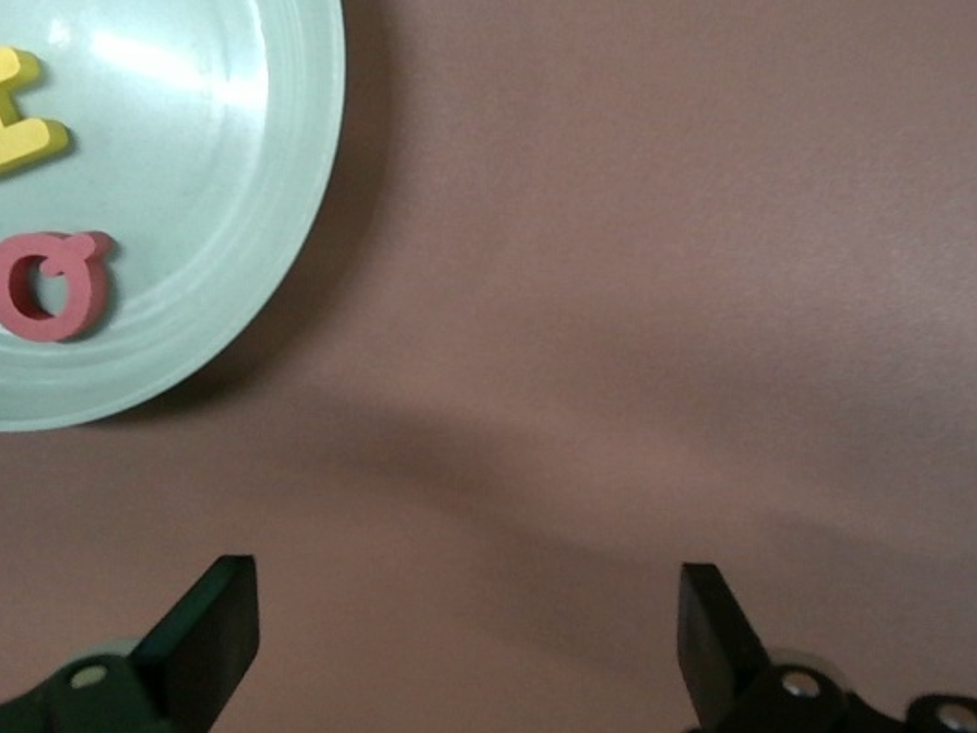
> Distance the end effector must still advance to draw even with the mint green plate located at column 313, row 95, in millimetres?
32 millimetres
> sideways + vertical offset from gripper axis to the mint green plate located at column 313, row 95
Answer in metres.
0.042 metres to the left, then 0.120 metres up
